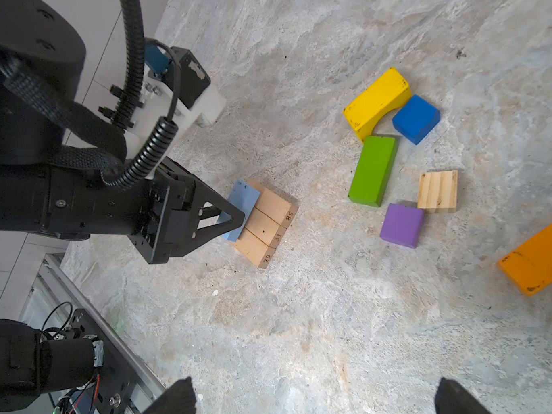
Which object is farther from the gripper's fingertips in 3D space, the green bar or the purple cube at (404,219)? The green bar.
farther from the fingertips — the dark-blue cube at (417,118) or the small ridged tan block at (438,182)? The dark-blue cube.
